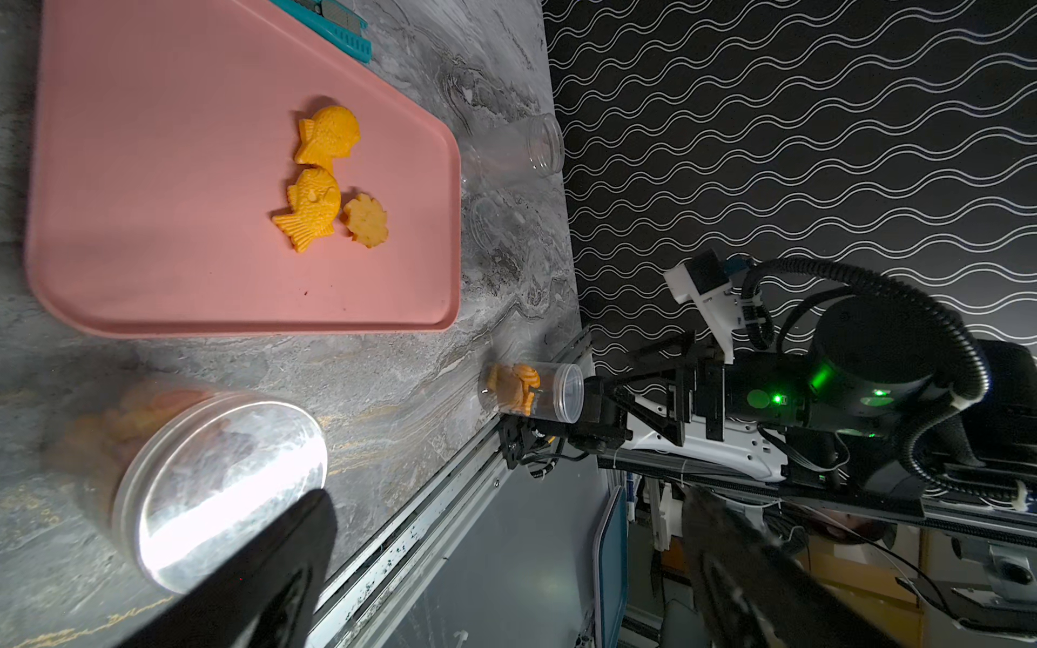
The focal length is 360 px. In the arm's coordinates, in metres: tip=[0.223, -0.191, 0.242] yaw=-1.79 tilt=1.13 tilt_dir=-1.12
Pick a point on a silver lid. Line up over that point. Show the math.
Silver lid: pixel (235, 457)
Where the gripper would land: (510, 512)
Gap right in the picture ≈ -0.020 m
Gap up in the picture ≈ 0.004 m
Picture right, in the arm's axes = (cos(yaw), sin(yaw)) = (cos(-1.79), sin(-1.79)) = (-0.217, -0.976)
Picture up, in the arm's axes = (-sin(yaw), cos(yaw)) = (0.976, -0.217)
Move = gap right × picture right + gap up × picture up = -0.020 × (-0.217, -0.976) + 0.004 × (0.976, -0.217) = (0.008, 0.019) m
New position = tip + move = (0.223, -0.191) + (0.008, 0.019) = (0.231, -0.172) m
Distance to move = √(0.008² + 0.019²) = 0.021 m
Lined up to begin with (within 0.02 m)? 0.021 ≥ 0.02, so no
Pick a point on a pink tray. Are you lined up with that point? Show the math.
Pink tray: pixel (178, 88)
Where the gripper would land: (510, 512)
Gap right in the picture ≈ -0.019 m
Gap up in the picture ≈ 0.186 m
Picture right, in the arm's axes = (cos(yaw), sin(yaw)) = (cos(-1.79), sin(-1.79)) = (-0.217, -0.976)
Picture up, in the arm's axes = (-sin(yaw), cos(yaw)) = (0.976, -0.217)
Move = gap right × picture right + gap up × picture up = -0.019 × (-0.217, -0.976) + 0.186 × (0.976, -0.217) = (0.186, -0.022) m
New position = tip + move = (0.223, -0.191) + (0.186, -0.022) = (0.409, -0.213) m
Distance to move = √(0.186² + (-0.022)²) = 0.187 m
Lined up (within 0.02 m)? 0.187 ≥ 0.02, so no
